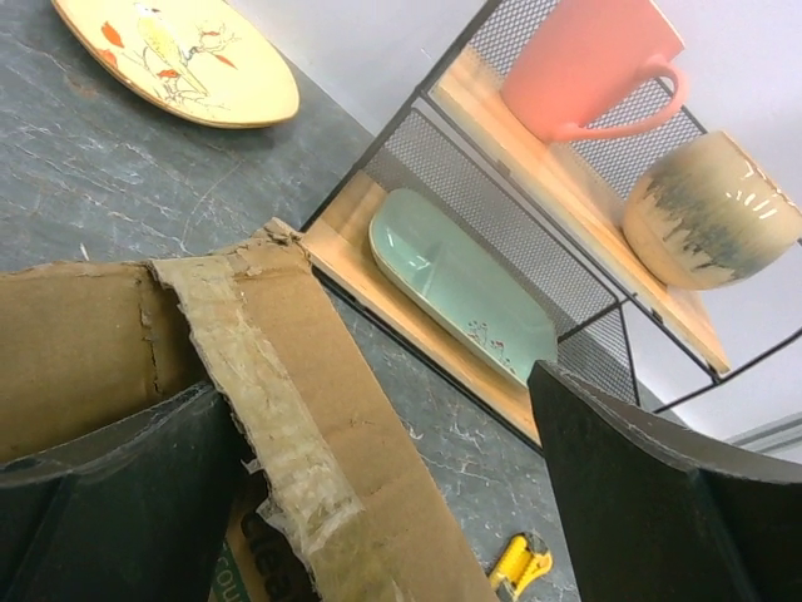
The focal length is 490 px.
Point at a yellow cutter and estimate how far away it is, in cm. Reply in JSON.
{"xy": [524, 561], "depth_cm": 34.4}
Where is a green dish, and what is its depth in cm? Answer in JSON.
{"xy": [421, 250], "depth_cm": 44.1}
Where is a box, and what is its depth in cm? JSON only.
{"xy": [95, 332], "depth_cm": 11.8}
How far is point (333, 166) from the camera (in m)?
0.48
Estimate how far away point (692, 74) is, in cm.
49.1
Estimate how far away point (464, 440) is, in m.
0.38
